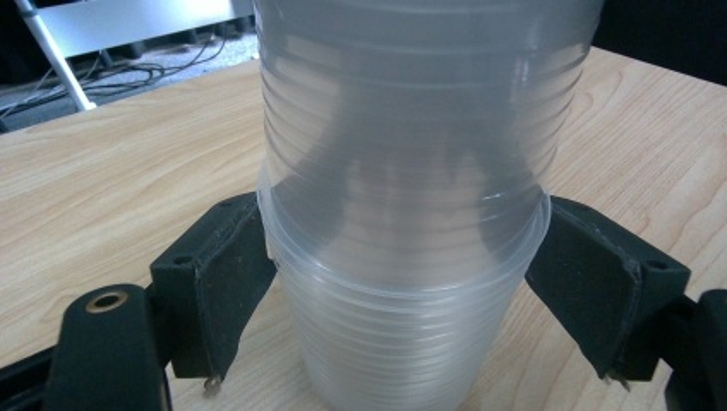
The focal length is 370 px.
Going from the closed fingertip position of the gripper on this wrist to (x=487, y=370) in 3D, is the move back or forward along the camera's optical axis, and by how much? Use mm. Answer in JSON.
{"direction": "forward", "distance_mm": 37}

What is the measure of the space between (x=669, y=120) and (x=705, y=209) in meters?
0.106

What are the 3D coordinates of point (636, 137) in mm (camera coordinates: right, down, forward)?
(200, -50, 270)

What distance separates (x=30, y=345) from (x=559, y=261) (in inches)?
8.16

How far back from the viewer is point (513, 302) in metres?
0.173

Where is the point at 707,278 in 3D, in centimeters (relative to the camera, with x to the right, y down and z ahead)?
(17.0, 3.6, 18.3)

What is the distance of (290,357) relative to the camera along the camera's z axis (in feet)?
0.507

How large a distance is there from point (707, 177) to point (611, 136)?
0.202ft

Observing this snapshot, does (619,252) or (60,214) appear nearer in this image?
(619,252)

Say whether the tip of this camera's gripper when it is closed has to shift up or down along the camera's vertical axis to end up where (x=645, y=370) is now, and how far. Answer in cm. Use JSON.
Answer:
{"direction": "down", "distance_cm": 2.5}

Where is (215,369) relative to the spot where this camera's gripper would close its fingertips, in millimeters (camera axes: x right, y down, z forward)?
(-38, 24, -42)

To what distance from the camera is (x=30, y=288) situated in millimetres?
179

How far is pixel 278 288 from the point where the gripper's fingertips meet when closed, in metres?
0.089

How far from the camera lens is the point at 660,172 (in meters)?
0.242

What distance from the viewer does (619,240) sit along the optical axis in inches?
3.02

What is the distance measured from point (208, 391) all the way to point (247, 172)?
0.138 m

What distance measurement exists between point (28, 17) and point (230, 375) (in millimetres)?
1485

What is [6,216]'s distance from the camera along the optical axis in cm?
21.4

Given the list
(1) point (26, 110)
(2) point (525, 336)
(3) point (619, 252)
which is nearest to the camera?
(3) point (619, 252)

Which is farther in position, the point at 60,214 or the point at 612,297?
the point at 60,214

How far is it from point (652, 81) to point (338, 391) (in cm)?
39.1

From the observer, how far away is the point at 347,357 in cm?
9.1

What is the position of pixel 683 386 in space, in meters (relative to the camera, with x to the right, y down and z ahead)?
(0.054, 0.030, 0.063)

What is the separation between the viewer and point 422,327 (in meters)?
0.079

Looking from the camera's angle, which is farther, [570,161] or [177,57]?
[177,57]

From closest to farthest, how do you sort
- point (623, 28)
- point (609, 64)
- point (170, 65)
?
point (609, 64)
point (623, 28)
point (170, 65)

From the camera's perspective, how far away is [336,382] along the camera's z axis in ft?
0.346
